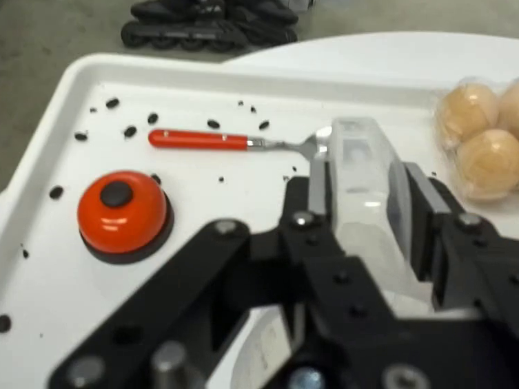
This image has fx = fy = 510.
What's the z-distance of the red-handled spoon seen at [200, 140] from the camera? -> ~432 millimeters
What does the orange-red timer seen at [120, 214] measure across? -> ~62 millimeters
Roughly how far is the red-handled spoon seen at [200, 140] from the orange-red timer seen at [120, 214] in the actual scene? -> ~105 millimeters
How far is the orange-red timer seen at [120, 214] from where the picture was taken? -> ~351 millimeters
